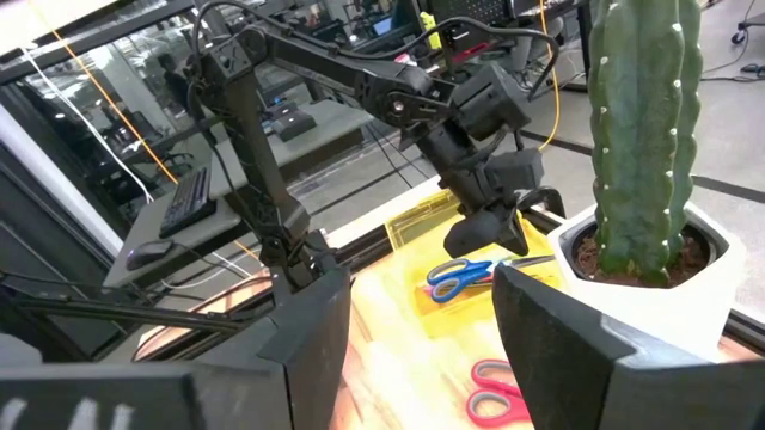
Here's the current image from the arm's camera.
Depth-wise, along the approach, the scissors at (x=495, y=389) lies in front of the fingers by 22.6 cm.
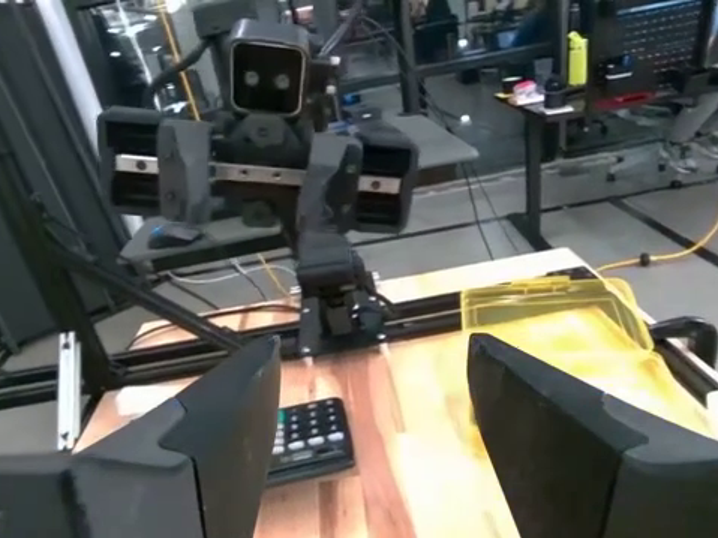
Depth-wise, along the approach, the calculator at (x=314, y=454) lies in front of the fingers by 30.1 cm.
